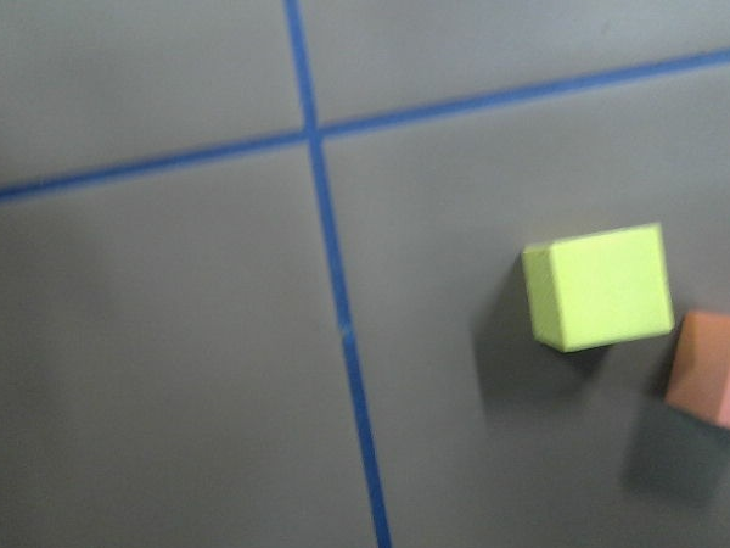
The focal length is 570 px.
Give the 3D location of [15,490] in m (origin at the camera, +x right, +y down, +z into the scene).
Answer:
(-0.244, 0.151, 0.389)

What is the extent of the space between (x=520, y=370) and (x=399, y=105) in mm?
197

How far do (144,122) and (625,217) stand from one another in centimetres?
33.3

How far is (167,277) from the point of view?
38.7 centimetres

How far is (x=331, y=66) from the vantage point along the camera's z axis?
38.4cm

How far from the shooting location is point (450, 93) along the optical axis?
38.3 centimetres

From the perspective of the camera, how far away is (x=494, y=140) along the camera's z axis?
38.2 cm

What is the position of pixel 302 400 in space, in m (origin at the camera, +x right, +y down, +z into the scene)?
(-0.043, 0.086, 0.386)

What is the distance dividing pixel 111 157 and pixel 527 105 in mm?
285

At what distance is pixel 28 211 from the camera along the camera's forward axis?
0.39 metres

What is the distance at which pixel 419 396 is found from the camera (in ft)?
1.26

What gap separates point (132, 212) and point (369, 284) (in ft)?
0.56

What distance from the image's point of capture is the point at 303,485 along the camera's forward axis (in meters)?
0.39

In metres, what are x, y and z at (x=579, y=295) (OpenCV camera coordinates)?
(0.121, 0.012, 0.321)

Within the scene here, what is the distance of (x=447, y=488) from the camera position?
384mm

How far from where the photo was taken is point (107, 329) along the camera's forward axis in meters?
0.39

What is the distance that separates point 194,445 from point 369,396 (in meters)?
0.12

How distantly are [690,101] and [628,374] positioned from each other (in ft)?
0.61
